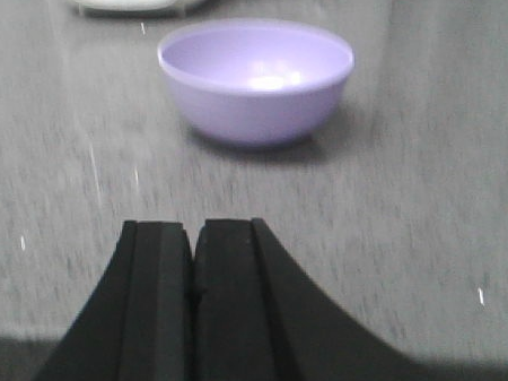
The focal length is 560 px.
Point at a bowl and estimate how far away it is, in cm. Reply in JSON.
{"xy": [257, 79], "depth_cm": 44.0}
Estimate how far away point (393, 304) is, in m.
0.256
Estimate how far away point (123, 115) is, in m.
0.435
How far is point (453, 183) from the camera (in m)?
0.345
